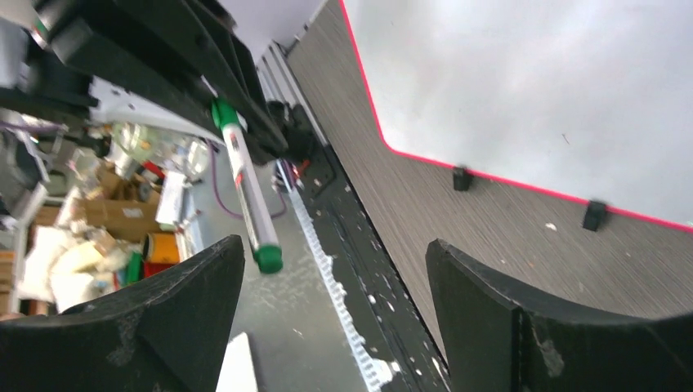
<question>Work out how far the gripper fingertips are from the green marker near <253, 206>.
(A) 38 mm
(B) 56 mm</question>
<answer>A</answer>
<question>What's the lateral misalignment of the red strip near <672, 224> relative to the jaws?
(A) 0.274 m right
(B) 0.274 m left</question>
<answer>A</answer>
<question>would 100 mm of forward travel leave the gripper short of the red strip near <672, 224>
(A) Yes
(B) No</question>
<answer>B</answer>
